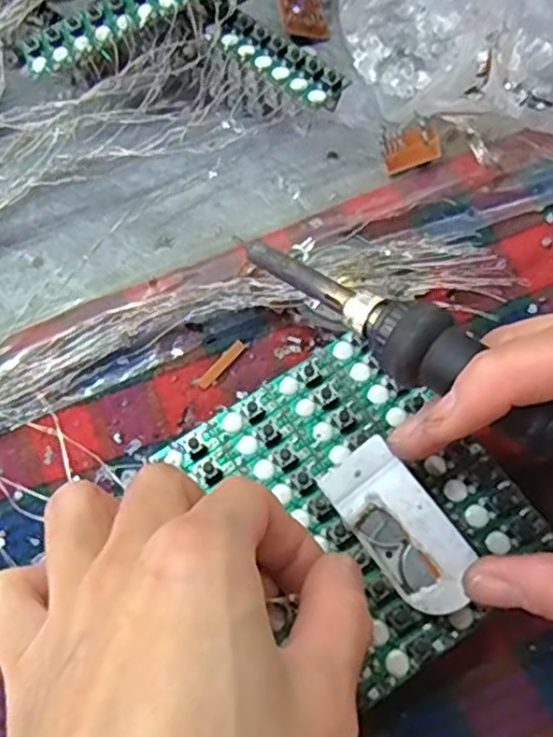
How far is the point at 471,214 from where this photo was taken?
0.277 metres

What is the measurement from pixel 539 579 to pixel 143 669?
0.103m

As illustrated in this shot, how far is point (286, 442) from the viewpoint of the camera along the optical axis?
0.749 ft

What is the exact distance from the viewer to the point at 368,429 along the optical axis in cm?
22.8

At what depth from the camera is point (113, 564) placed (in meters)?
0.156

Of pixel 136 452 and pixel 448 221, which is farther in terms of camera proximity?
pixel 448 221

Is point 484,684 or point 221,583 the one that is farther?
point 484,684

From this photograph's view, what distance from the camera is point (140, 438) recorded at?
0.246 meters

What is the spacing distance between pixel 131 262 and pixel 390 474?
0.442 ft

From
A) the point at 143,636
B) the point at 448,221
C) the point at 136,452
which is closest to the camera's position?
the point at 143,636

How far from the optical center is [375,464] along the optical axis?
0.212 metres

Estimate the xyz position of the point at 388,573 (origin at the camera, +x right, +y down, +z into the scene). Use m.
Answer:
(0.032, 0.058, 0.207)

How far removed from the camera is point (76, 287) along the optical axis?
0.906ft

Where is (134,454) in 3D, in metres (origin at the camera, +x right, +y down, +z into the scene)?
(-0.048, 0.029, 0.244)

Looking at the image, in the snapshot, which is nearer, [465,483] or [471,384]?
[471,384]

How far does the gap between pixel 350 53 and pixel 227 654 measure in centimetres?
27.1

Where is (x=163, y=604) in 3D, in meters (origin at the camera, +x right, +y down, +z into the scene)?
(-0.021, 0.045, 0.137)

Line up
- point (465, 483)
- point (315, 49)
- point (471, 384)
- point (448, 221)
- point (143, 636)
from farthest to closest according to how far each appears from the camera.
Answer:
1. point (315, 49)
2. point (448, 221)
3. point (465, 483)
4. point (471, 384)
5. point (143, 636)

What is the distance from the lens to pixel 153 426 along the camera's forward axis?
0.247 metres

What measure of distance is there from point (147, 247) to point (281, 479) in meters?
0.115

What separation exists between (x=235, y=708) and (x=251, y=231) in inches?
7.67

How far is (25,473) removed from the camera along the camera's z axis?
242mm

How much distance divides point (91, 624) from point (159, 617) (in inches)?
0.71
